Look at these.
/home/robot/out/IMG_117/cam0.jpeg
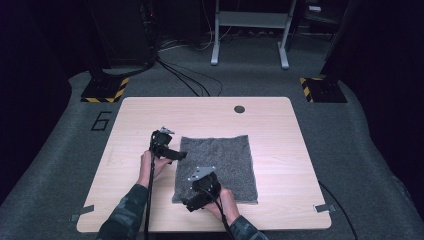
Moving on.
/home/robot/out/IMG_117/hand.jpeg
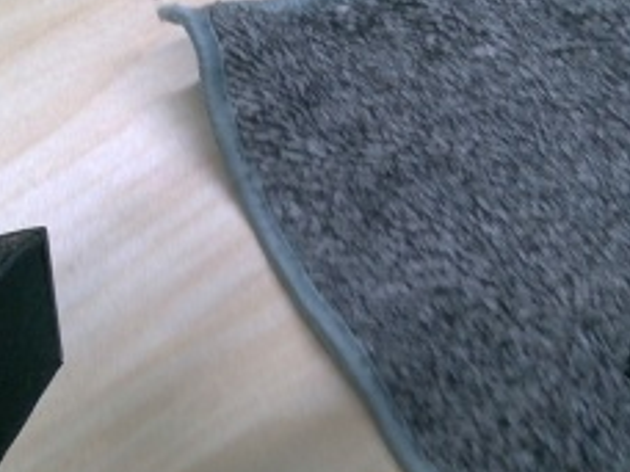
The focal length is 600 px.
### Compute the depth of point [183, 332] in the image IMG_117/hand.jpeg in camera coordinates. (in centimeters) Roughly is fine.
Close to 13 centimetres.

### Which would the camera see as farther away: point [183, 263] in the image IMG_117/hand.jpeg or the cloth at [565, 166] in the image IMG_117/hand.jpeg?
The cloth at [565, 166] in the image IMG_117/hand.jpeg is farther.

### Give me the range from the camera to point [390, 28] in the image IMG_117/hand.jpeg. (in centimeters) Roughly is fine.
Close to 16 centimetres.

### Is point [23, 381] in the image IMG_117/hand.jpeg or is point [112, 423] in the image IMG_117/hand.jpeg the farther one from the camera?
I'd go with point [112, 423] in the image IMG_117/hand.jpeg.

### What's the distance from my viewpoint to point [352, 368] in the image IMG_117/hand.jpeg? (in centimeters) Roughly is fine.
Looks like 13 centimetres.

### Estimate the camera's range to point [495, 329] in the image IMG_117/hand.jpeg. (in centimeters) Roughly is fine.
Approximately 14 centimetres.

